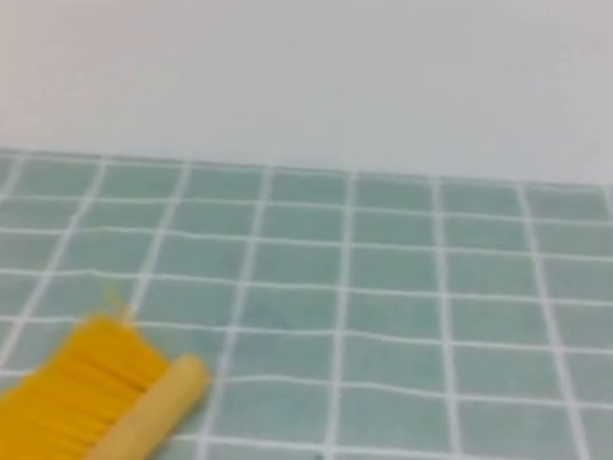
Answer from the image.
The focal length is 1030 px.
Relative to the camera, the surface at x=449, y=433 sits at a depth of 39.6 centimeters.
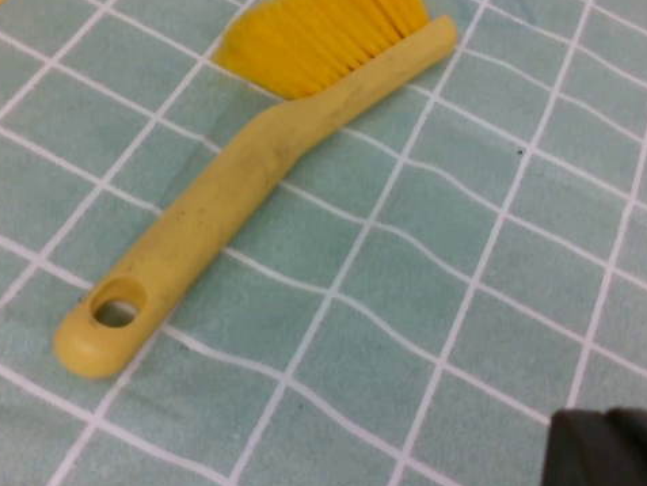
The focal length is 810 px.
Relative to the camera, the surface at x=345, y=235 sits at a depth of 31.1 centimeters.
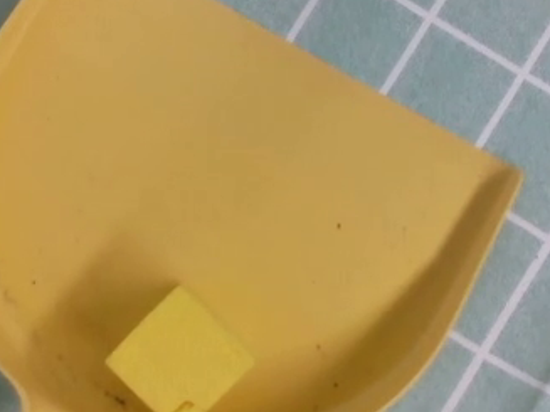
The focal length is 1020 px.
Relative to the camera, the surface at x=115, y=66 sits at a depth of 37.8 centimeters.
